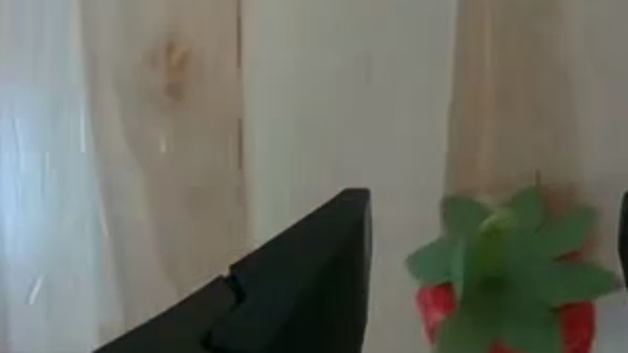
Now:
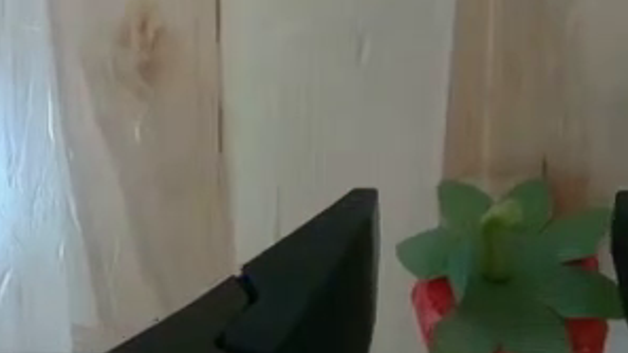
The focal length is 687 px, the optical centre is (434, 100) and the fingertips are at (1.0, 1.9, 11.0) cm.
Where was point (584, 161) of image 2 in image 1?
[573, 173]
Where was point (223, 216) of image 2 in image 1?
[242, 227]
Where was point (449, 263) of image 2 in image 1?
[452, 268]
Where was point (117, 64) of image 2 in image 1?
[146, 84]
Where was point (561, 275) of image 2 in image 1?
[553, 277]
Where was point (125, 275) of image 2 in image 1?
[150, 281]
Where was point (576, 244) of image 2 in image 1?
[565, 247]
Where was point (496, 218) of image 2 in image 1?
[493, 226]
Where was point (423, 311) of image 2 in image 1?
[428, 313]
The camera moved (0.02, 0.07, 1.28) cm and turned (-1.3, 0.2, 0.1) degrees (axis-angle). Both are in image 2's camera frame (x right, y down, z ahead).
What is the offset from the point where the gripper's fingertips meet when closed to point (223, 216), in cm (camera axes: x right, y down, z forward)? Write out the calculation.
Same point in image 1: (242, 227)
Lens distortion: small, but there's too little parallax to triangulate reliably
Estimated depth ≈ 14.6 cm
Right of the camera = (x − centre x) × depth ÷ focal length = (223 − 434) × 14.6 ÷ 687 = -4.5 cm
Down from the camera = (y − centre y) × depth ÷ focal length = (216 − 100) × 14.6 ÷ 687 = 2.5 cm
Offset = (right, down, depth) − fingertips = (-4.5, 2.5, 14.6) − (1.0, 1.9, 11.0) = (-5.5, 0.6, 3.6) cm
Would the fingertips close on that exact spot? no
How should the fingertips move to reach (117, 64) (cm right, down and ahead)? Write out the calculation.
Same point in image 1: (146, 84)
Lens distortion: small
With the camera's turn undone = (146, 84) rotated by (1.3, -0.2, -0.1) degrees = (143, 69)
Shift in x = 143 − 117 = 26 px
Pixels from centre = 143 − 434 = -291 px
Depth = (focal length × move right − pixels from centre × move ahead) ÷ shift = (687 × 0.02 − (-291) × 1.28) ÷ 26 = (13.74 − (-372.48)) ÷ 26 = 386.22 ÷ 26 = 14.9 cm
Right of the camera = (x − centre x) × depth ÷ focal length = (117 − 434) × 14.9 ÷ 687 = -6.9 cm
Down from the camera = (y − centre y) × depth ÷ focal length = (64 − 100) × 14.9 ÷ 687 = -0.8 cm
Offset = (right, down, depth) − fingertips = (-6.9, -0.8, 14.9) − (1.0, 1.9, 11.0) = (-7.9, -2.7, 3.9) cm
Would the fingertips close on that exact spot? no
